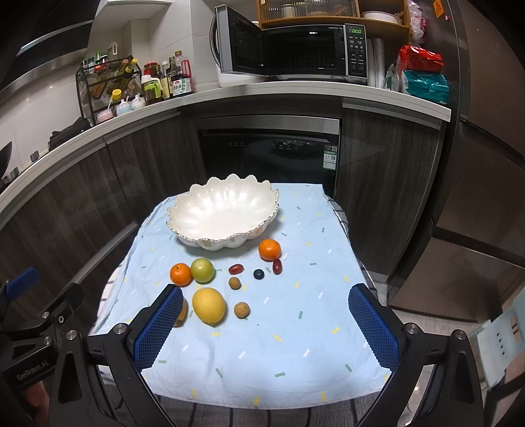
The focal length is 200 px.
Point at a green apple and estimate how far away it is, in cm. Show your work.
Location: (202, 270)
Opposite edges: (193, 261), (211, 280)
Apparent span = √((211 - 193)² + (280 - 261)²) = 26 px
True span ≈ 5.0 cm
Depth = focal length · true span / apparent span = 200 · 5.0 / 26 = 38.5 cm
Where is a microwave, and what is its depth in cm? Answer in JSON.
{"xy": [292, 53], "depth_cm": 60.2}
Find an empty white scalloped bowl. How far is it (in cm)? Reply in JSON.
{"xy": [223, 210], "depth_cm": 56.1}
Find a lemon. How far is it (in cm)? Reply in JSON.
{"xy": [209, 305], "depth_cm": 28.9}
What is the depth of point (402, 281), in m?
0.630
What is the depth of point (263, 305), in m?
0.330
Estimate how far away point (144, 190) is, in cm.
66.9
